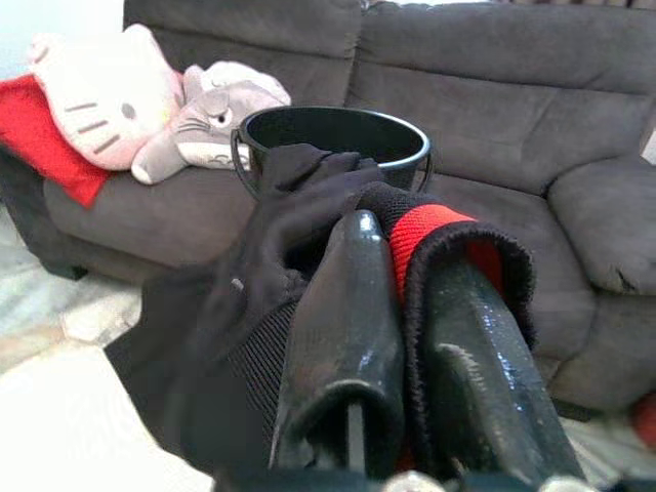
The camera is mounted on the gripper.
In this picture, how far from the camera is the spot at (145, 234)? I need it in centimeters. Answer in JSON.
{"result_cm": 103.2}
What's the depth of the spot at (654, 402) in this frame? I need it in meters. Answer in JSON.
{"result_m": 0.932}
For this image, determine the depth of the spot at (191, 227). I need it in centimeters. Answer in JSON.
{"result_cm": 99.3}
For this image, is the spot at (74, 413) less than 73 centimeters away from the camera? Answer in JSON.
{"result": false}
